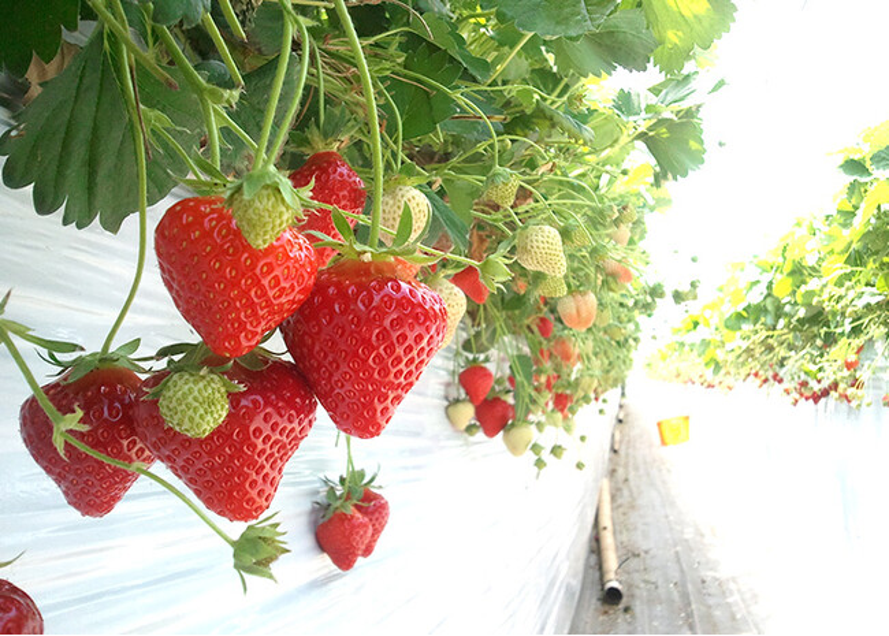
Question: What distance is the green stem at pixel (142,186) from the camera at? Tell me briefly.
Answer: 9.8 inches from the camera.

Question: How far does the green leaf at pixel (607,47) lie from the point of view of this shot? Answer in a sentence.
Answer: That's 19.1 inches.

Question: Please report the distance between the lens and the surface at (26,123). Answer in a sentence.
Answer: Its depth is about 11.3 inches.

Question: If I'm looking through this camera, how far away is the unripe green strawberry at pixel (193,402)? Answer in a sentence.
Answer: Its depth is about 9.6 inches.

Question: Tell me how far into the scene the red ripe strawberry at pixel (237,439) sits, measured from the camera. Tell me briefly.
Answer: 10.6 inches.

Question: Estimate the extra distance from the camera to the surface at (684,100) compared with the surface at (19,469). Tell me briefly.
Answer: 10.7 inches.

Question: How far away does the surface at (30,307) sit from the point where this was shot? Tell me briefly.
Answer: Estimated at 14.8 inches.

